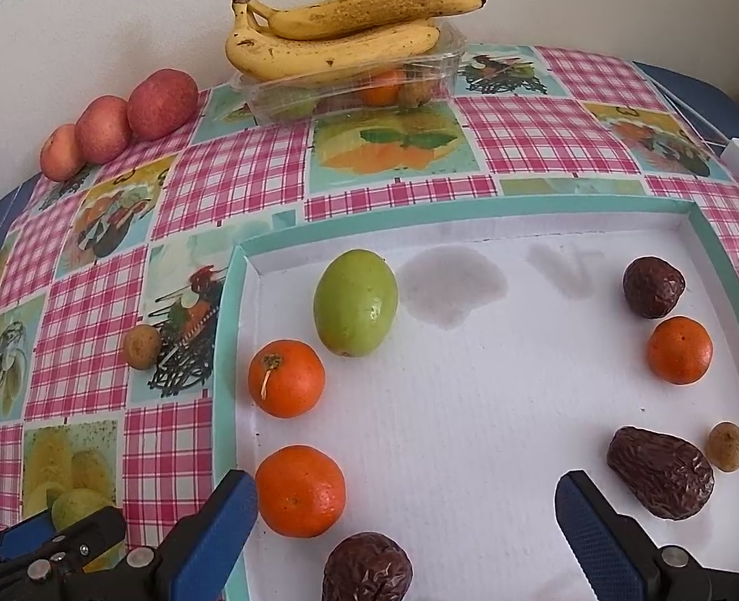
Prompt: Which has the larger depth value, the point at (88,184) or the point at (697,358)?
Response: the point at (88,184)

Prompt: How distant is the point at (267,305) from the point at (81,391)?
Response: 0.15 meters

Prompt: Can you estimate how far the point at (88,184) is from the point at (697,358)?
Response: 0.54 meters

